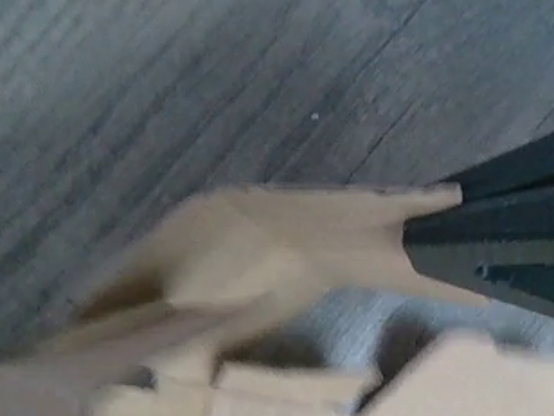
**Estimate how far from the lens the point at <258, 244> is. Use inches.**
Looks like 6.7 in.

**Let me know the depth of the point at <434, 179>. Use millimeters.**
The point at <434, 179> sits about 246 mm away.

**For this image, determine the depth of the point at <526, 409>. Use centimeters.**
Maybe 22.9 cm.

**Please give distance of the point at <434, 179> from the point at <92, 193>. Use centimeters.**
Estimated: 11.2 cm.

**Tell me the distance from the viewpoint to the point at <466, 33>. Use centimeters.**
That's 25.2 cm.

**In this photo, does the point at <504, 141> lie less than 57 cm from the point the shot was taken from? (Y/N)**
Y

